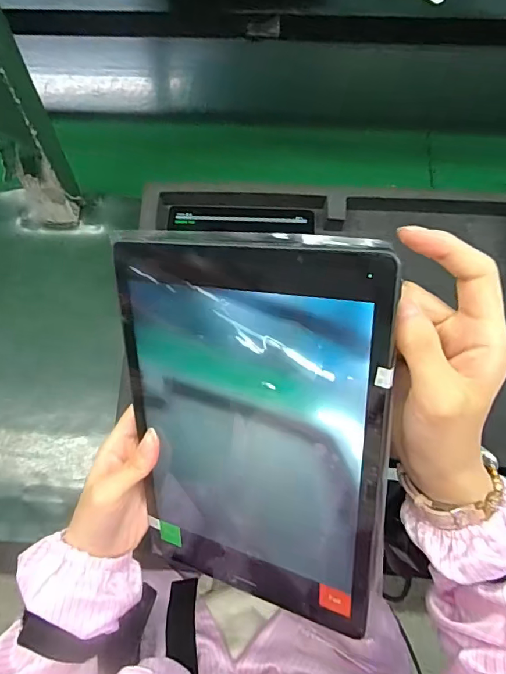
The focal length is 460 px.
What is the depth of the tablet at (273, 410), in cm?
29.5
